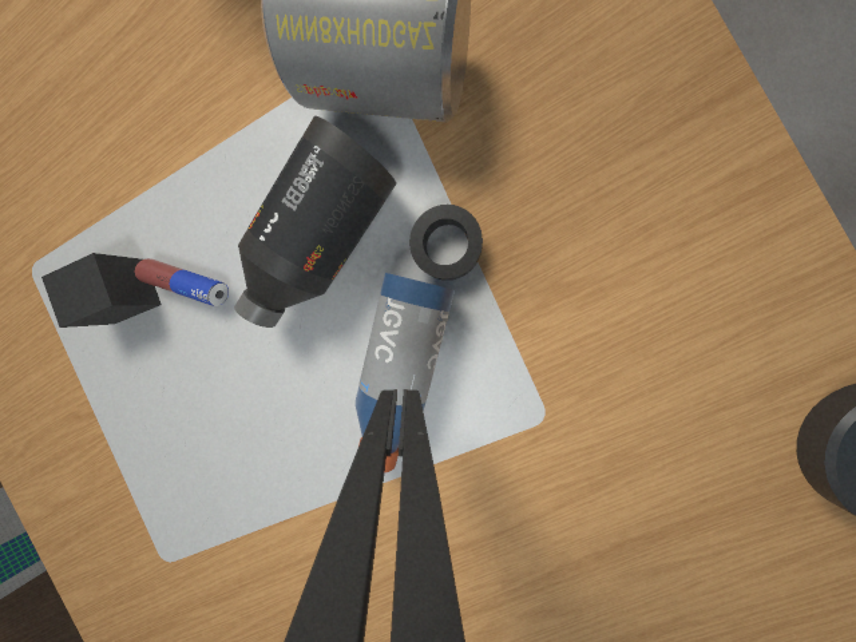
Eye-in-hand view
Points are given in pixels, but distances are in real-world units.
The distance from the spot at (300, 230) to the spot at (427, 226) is 0.083 meters.
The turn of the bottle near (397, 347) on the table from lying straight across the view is 76°.
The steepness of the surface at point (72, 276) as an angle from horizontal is 0°.
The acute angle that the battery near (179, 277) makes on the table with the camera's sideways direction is 17°.
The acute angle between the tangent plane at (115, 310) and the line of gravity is 0°.
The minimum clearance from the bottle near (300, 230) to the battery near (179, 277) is 0.039 meters.
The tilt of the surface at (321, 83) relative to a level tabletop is 68°.
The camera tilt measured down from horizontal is 81°.
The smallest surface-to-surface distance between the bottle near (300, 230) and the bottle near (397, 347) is 0.029 meters.
